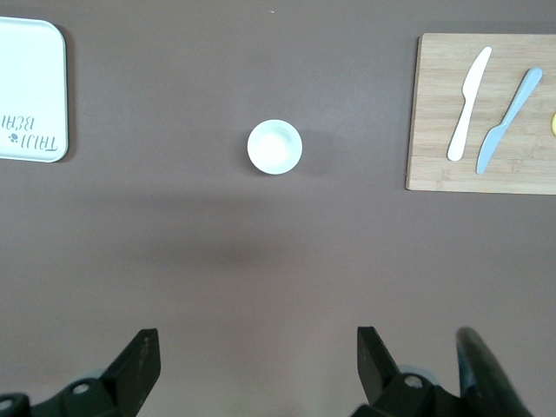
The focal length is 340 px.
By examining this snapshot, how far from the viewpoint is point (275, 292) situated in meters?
0.59

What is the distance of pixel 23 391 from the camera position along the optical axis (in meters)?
0.65

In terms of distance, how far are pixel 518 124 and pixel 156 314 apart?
2.239 feet

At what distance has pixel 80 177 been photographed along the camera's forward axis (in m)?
0.57

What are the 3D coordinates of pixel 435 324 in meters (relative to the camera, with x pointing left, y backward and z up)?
(-0.276, -0.593, -0.204)

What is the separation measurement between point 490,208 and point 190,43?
55.7 cm

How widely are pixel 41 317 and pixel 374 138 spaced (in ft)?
2.23

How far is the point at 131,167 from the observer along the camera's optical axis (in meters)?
0.57

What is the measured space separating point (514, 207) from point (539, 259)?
103 millimetres

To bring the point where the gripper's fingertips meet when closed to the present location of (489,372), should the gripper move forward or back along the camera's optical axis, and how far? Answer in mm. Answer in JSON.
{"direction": "back", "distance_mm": 31}

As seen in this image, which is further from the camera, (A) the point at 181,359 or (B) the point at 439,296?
(A) the point at 181,359

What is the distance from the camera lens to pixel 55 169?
1.875 feet

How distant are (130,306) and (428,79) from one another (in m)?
0.63

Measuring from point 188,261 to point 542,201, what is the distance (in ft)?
1.98

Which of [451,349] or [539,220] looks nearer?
[539,220]

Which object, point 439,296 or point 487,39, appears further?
point 439,296

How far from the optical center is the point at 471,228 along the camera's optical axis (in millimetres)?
562

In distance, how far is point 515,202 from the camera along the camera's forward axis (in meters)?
0.55

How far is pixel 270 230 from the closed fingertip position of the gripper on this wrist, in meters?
0.41

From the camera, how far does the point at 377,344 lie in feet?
0.42

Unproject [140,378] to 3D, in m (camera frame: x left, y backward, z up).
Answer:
(0.054, -0.129, -0.065)

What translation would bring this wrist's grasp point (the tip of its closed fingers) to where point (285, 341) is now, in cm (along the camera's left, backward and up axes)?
(-2.1, -44.5, -18.0)

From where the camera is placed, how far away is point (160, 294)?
1.977 ft

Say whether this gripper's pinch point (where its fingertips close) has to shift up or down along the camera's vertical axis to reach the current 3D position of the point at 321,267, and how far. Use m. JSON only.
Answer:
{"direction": "down", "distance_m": 0.039}

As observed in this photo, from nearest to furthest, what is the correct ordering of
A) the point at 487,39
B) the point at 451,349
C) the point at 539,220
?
1. the point at 487,39
2. the point at 539,220
3. the point at 451,349

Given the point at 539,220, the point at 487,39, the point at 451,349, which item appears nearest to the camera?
the point at 487,39

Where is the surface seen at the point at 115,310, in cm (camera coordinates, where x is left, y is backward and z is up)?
(30.2, -61.2, -18.5)
